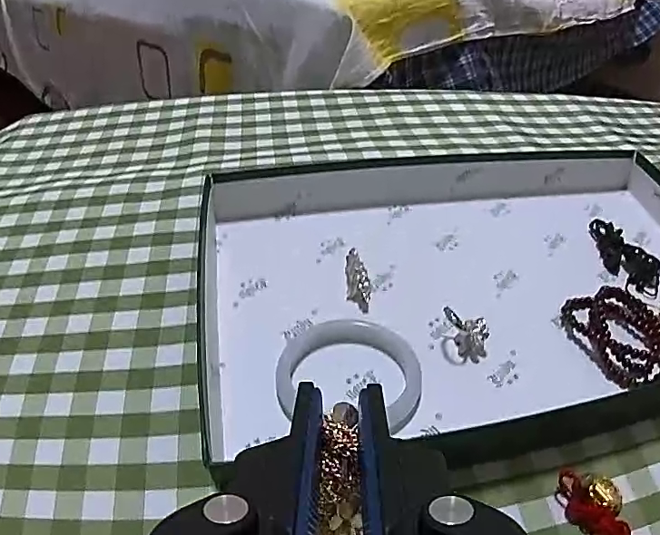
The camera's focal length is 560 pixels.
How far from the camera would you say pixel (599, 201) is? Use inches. 15.6 inches
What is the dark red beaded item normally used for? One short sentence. It is normally worn as jewelry.
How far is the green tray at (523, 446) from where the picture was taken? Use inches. 9.1 inches
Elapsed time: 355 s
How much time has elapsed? 355 seconds
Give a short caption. Gripper over a box of jewelry
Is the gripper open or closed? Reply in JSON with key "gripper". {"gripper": "closed"}
